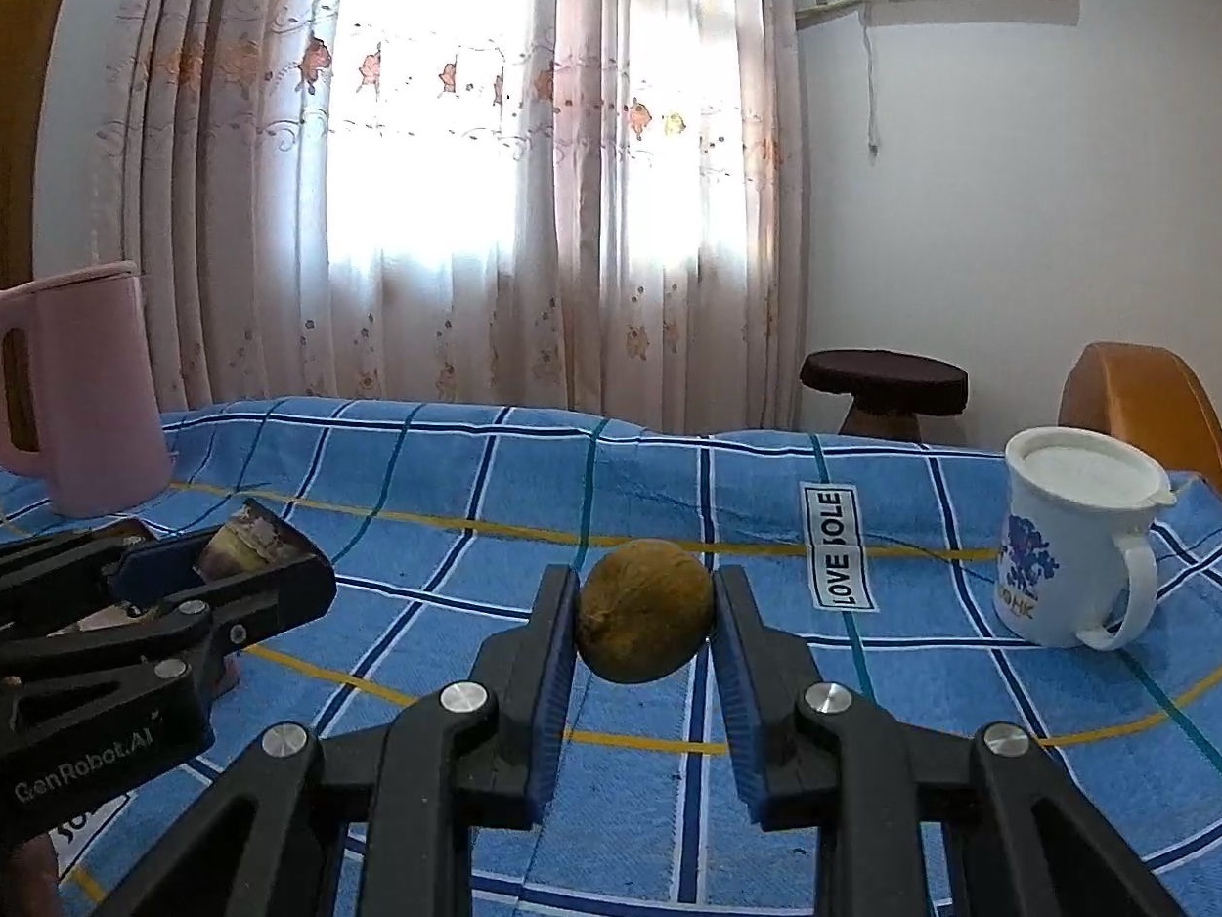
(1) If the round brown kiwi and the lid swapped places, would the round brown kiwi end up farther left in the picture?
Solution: no
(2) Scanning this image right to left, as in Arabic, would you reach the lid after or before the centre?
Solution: before
